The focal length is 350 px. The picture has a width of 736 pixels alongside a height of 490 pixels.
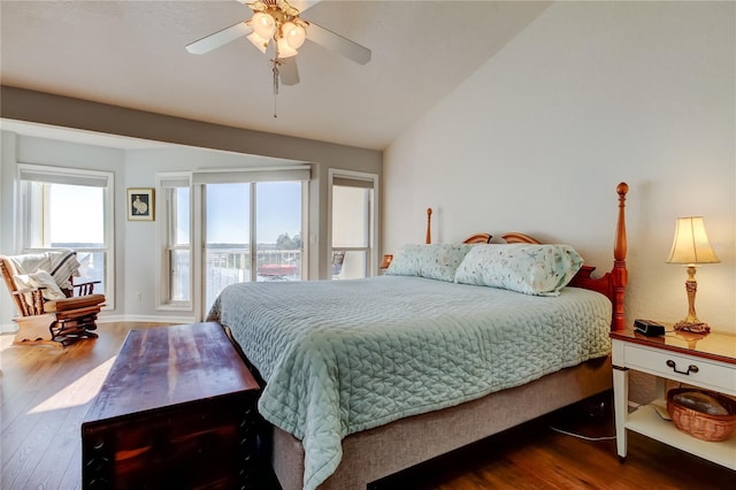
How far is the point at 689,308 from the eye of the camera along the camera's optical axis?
1.86m

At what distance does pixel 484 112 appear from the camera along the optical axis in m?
3.26

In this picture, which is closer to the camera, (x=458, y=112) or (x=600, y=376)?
(x=600, y=376)

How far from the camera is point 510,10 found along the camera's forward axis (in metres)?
2.71

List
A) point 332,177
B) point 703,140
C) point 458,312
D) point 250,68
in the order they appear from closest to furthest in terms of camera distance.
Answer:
point 458,312
point 703,140
point 250,68
point 332,177

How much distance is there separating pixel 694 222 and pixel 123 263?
19.0 feet

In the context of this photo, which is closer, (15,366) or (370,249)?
(15,366)

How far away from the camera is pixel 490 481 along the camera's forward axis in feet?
5.33

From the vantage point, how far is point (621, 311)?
2137mm

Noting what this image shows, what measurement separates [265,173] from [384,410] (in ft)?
12.2

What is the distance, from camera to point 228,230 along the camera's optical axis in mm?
4617

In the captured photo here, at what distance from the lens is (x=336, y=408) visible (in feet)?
3.68

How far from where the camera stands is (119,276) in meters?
4.71

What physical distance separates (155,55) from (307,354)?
8.72 ft

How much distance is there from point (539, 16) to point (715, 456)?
9.89 ft

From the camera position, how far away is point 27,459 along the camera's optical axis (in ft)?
5.73

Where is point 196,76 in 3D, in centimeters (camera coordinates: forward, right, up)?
(287, -141, 138)

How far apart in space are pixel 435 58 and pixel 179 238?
157 inches

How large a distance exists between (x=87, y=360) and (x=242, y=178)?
247 centimetres

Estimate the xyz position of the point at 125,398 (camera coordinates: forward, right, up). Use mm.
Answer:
(1331, -917, -582)

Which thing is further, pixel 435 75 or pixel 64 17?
pixel 435 75

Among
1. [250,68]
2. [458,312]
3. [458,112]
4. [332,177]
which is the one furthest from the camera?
[332,177]

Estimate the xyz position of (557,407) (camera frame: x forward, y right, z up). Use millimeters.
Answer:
(1890, 1018, -875)
